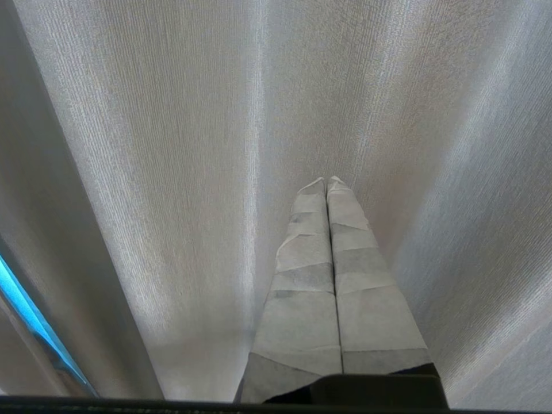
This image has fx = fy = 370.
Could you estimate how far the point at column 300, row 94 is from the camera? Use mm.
Approx. 294 mm.
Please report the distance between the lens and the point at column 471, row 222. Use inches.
Approx. 13.7 in.
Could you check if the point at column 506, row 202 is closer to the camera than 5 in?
No.
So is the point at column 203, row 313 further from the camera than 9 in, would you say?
Yes.
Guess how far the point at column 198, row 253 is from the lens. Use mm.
Approx. 419 mm.
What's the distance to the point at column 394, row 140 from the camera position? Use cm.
Approx. 32.0 cm.
